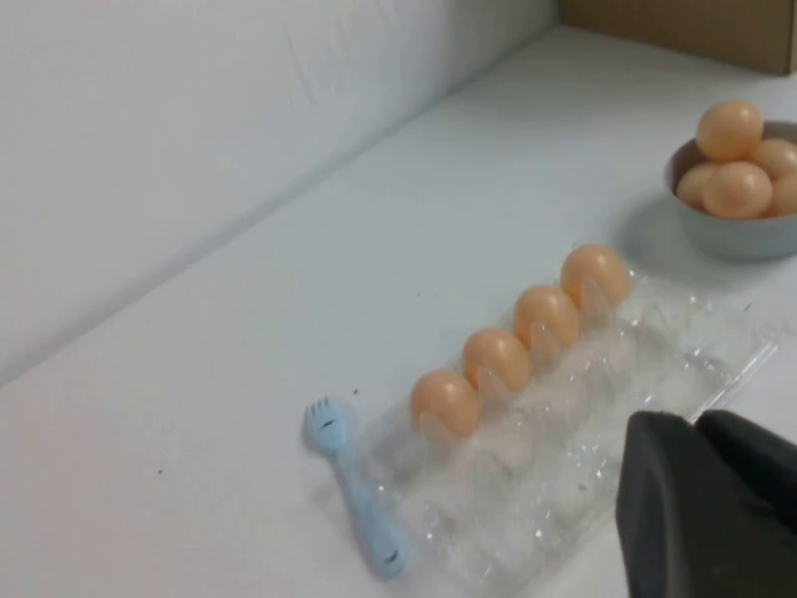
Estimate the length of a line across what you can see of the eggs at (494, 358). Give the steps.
Physical size ~ 4.6 cm
Edge pixels: (462, 355), (530, 362)
Size in pixels = sqrt((530 - 462)**2 + (362 - 355)**2) = 68 px
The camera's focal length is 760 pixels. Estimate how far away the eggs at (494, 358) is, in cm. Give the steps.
Depth = focal length * physical size / size in pixels = 760 * 4.6 / 68 = 51.4 cm
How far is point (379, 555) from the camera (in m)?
0.465
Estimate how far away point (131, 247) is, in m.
0.726
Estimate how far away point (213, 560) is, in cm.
50.7
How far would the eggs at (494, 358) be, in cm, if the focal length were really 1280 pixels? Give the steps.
Depth = focal length * physical size / size in pixels = 1280 * 4.6 / 68 = 86.6 cm
